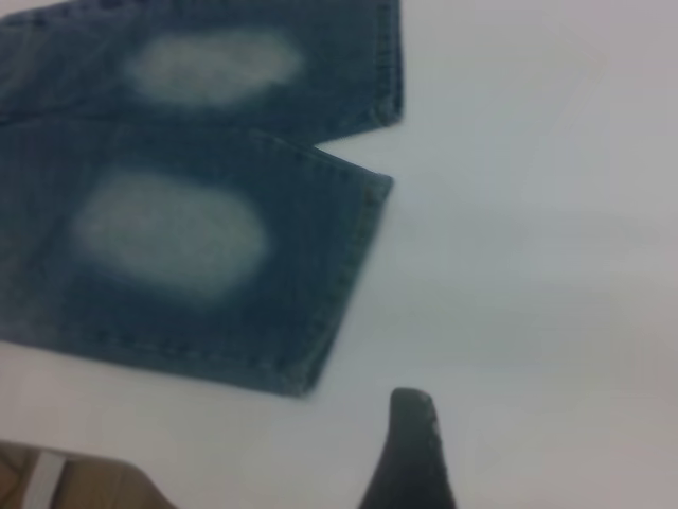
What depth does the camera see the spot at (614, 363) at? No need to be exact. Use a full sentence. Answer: The range from the camera to the spot at (614, 363) is 410mm.
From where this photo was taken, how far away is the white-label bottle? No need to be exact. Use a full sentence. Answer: I don't see a white-label bottle.
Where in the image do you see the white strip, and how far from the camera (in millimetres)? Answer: (42, 478), 444mm
